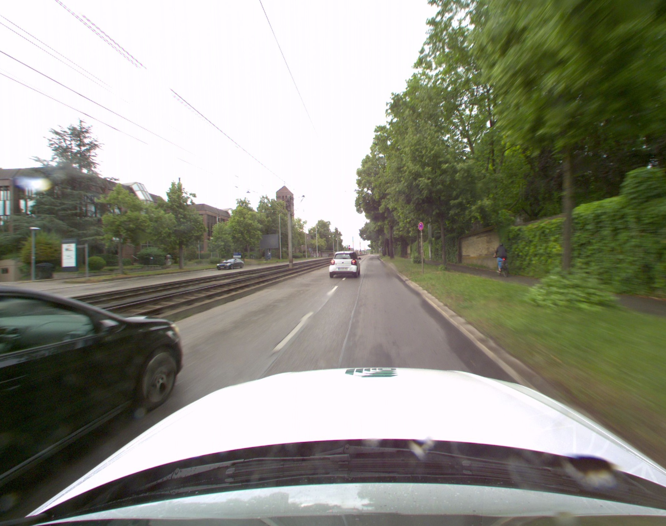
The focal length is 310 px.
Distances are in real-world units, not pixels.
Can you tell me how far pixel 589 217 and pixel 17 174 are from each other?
53.6 meters

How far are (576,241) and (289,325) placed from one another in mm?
10110

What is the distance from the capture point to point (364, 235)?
6761cm

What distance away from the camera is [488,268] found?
59.2ft

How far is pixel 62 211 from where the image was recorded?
33976 millimetres

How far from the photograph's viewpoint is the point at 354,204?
1353 inches

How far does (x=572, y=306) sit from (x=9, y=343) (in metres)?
7.55

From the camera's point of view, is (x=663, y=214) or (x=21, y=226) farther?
(x=21, y=226)

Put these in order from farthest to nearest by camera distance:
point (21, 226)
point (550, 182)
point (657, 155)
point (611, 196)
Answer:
1. point (21, 226)
2. point (550, 182)
3. point (657, 155)
4. point (611, 196)

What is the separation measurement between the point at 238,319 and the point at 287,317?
114 centimetres

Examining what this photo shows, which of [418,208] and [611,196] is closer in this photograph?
[611,196]

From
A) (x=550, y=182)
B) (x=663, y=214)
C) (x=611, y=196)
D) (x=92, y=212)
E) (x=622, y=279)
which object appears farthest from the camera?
(x=92, y=212)

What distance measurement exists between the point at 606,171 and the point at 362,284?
12.7 m

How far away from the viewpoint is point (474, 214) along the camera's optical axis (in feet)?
47.8

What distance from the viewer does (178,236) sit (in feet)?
125

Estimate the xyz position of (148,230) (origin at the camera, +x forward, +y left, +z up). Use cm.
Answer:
(3128, 1707, 305)

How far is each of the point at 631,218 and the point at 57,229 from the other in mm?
42852

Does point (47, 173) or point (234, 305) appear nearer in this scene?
point (234, 305)

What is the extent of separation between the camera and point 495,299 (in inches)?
289

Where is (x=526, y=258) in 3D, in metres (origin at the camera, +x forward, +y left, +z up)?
(13.51, -9.01, 0.22)

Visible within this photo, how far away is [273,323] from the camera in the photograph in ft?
23.7

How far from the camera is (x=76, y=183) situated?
38.6 meters

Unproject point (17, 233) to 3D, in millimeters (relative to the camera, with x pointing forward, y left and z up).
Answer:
(33024, 29593, 2808)
